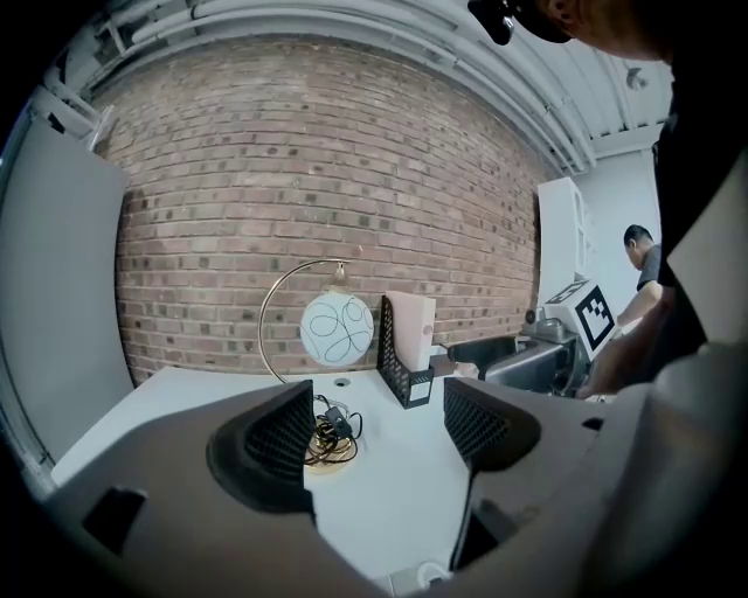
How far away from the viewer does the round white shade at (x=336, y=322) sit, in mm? ~256 mm.
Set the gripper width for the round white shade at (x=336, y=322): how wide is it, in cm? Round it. ~12 cm.
